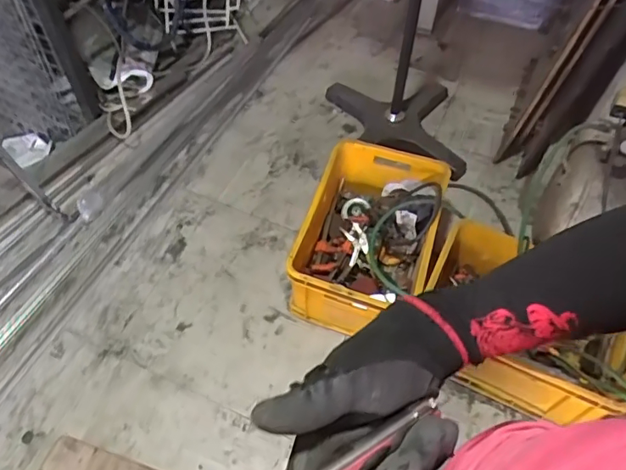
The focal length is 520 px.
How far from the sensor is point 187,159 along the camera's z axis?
206.5 cm

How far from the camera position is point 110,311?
1632 millimetres

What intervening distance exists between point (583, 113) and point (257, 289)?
51.94 inches

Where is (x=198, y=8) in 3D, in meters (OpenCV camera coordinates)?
(-0.502, -0.998, 2.300)

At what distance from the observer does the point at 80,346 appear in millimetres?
1567

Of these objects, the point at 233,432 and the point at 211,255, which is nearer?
the point at 233,432

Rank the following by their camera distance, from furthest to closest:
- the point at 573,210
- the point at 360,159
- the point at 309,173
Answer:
the point at 309,173, the point at 360,159, the point at 573,210

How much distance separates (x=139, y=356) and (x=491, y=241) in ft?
3.516

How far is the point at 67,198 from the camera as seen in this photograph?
1.826m

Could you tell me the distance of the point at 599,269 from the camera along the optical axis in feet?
1.312

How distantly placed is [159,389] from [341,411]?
1.270 m

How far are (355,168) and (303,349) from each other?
64.4 cm

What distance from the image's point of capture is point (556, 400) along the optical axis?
1.341 meters

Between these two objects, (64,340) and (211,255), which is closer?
(64,340)

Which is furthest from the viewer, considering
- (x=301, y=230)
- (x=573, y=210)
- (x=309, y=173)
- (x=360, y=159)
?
(x=309, y=173)

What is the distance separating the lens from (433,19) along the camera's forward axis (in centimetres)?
255.6

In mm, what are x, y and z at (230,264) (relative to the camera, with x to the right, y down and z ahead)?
(-277, 98, 1748)

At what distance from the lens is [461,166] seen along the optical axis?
1.998m

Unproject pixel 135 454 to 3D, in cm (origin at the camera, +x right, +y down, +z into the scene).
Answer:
(-45.5, 56.1, 133.8)

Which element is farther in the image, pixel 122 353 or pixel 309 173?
pixel 309 173

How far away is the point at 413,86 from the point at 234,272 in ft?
3.341

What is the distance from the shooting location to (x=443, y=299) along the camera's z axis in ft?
1.344

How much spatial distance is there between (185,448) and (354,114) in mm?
1375
